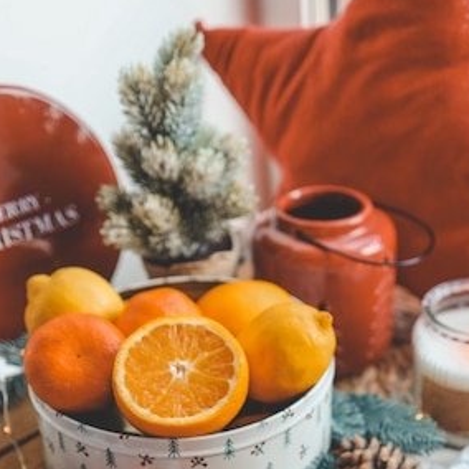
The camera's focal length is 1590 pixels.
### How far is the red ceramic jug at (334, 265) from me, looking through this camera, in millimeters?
Looks like 1106 mm.

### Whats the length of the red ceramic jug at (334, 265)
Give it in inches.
I make the red ceramic jug at (334, 265) about 5.2 in.

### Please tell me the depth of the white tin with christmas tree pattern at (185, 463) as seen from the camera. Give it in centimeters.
Estimated at 95.4 cm.

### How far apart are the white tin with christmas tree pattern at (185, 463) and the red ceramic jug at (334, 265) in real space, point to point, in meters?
0.224 m or so.

